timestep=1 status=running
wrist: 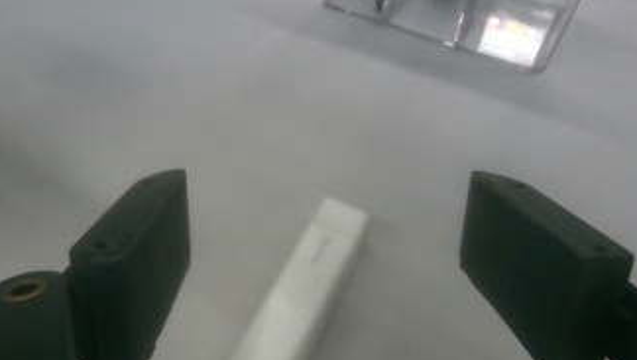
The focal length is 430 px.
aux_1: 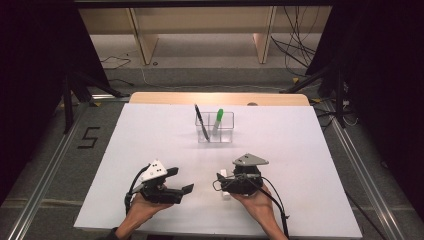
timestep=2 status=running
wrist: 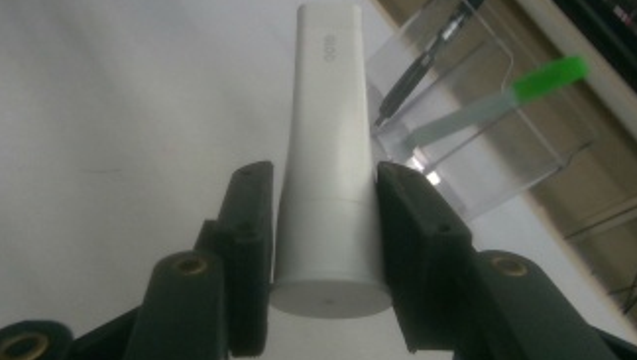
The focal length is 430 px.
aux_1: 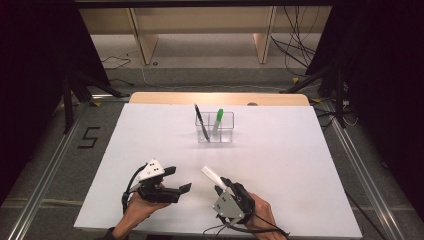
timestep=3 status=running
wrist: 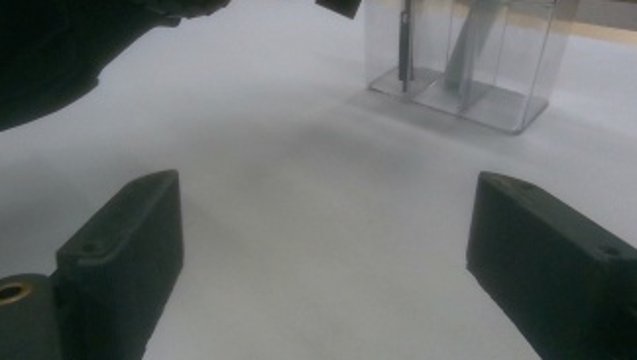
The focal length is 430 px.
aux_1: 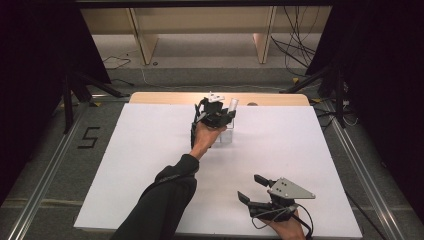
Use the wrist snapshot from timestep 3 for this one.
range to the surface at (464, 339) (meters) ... 0.184
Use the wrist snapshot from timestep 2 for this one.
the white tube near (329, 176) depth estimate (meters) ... 0.087
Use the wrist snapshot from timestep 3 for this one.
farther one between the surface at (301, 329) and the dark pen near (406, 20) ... dark pen near (406, 20)
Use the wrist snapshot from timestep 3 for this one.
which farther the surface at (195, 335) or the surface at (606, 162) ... surface at (606, 162)
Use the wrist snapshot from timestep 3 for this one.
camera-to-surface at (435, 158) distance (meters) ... 0.280
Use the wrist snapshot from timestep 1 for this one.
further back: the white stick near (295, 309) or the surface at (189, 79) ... surface at (189, 79)
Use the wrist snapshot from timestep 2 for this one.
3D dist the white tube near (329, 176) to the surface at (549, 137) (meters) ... 0.256
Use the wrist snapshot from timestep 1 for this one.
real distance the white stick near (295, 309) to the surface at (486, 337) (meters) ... 0.066
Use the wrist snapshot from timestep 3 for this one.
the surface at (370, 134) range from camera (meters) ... 0.306
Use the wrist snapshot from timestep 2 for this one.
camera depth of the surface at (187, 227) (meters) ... 0.167
